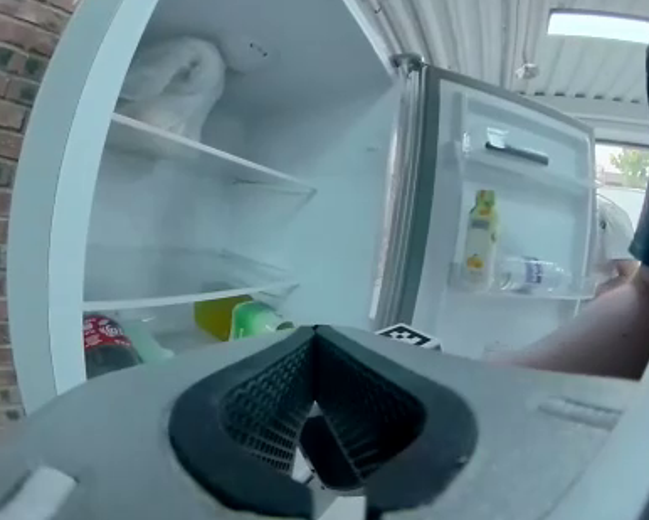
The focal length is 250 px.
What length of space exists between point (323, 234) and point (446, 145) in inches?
11.28

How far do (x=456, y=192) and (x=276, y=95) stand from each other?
431 mm

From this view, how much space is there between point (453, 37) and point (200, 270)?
2.630m

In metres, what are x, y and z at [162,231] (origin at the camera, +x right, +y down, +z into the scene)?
(-0.372, -0.053, 0.524)

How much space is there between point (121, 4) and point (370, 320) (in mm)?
505

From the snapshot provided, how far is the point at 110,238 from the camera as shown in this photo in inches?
16.89

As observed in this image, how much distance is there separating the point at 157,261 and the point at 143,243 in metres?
0.056

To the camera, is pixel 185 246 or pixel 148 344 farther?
pixel 185 246

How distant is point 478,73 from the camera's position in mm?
1968

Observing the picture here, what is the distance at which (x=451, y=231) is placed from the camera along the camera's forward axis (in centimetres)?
39.1

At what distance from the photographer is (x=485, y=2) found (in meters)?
1.093

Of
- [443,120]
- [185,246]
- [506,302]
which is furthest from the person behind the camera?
[185,246]

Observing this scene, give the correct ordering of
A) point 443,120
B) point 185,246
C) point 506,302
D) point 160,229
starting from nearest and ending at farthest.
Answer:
point 443,120
point 506,302
point 160,229
point 185,246

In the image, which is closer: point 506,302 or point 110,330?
point 110,330

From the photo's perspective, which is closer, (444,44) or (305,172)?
(305,172)

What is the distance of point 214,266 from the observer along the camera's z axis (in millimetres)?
668

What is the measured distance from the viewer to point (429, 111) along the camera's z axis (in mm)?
385

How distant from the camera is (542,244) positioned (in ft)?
1.374

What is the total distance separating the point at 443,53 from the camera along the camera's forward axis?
1575 millimetres

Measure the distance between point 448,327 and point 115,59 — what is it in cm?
53.5

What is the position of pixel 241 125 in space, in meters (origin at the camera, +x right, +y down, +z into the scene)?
(-0.230, -0.360, 0.605)

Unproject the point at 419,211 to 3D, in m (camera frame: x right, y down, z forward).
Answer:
(0.162, -0.079, 0.411)

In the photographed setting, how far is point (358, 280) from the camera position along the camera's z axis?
477mm
